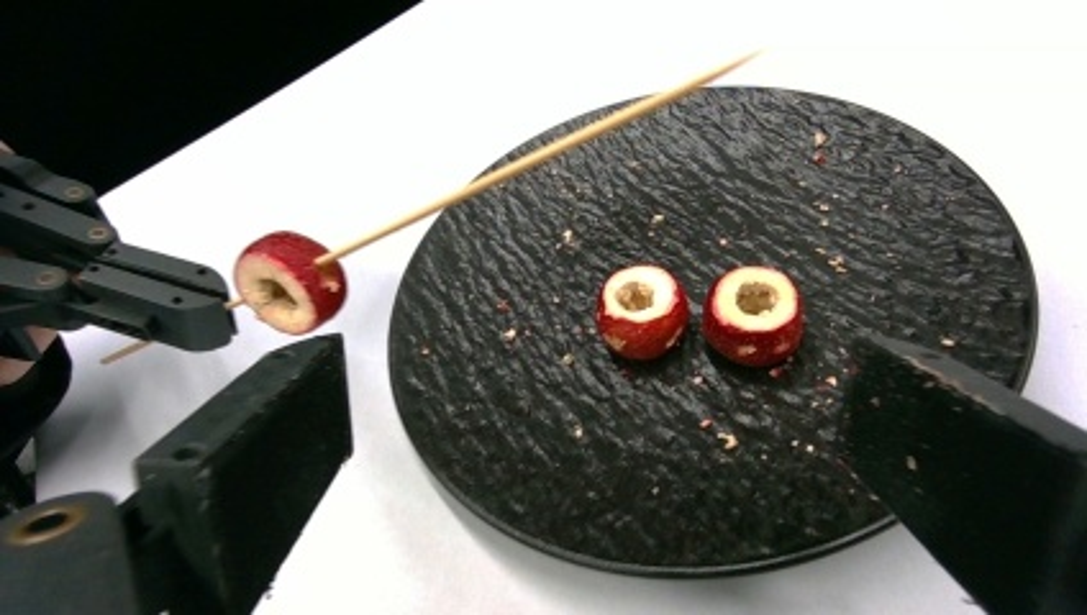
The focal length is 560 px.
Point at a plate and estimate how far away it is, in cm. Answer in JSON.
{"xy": [539, 424], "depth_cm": 18.1}
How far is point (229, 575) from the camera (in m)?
0.06
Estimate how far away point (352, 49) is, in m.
0.48
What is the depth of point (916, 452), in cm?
7.6
